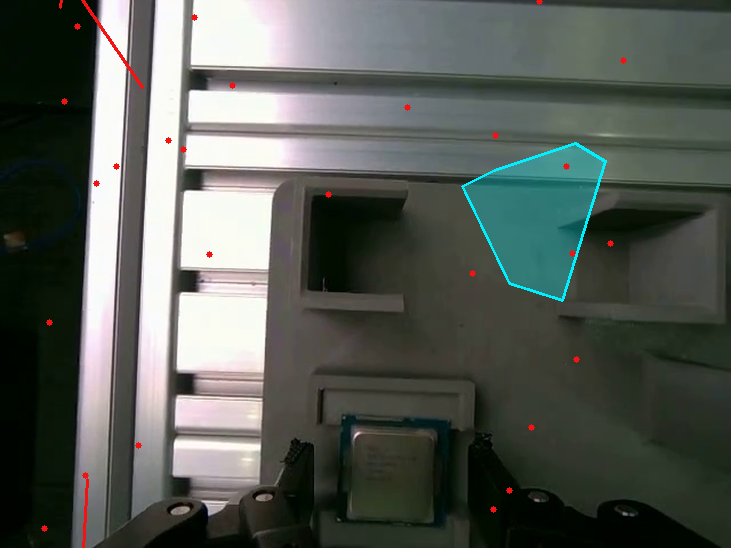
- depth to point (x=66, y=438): 101.9 centimetres
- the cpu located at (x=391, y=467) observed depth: 15.3 centimetres
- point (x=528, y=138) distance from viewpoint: 18.0 centimetres
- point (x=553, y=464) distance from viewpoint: 16.8 centimetres
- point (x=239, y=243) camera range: 17.7 centimetres
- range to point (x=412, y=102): 17.9 centimetres
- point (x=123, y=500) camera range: 17.6 centimetres
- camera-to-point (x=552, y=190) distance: 17.3 centimetres
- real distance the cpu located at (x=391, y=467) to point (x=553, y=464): 6.4 centimetres
